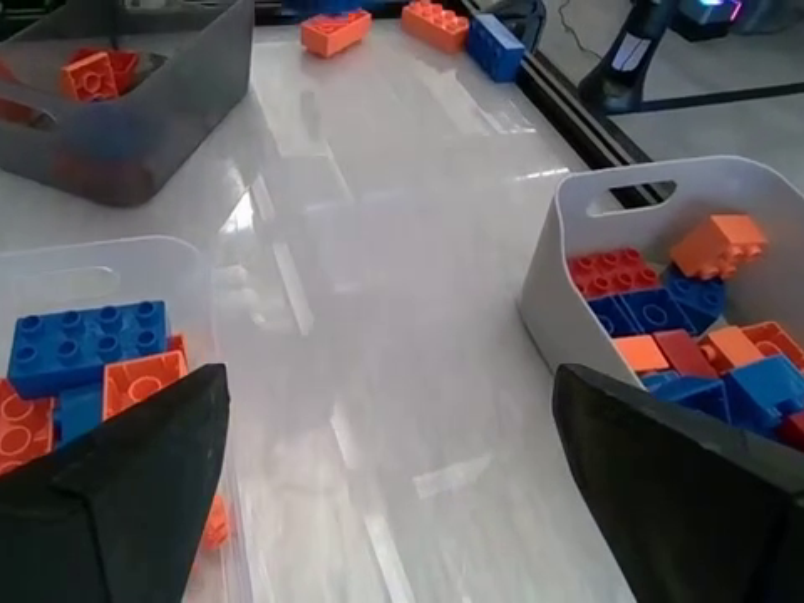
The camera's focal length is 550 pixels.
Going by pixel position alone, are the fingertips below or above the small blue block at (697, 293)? below
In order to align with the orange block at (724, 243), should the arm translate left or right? right
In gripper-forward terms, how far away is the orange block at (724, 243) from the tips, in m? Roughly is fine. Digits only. 0.19
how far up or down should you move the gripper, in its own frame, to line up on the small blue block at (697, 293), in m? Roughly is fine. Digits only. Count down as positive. 0.05
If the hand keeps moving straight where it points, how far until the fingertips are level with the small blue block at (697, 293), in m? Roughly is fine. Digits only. 0.20
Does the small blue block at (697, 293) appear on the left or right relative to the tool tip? right
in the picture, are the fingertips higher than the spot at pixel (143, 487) yes
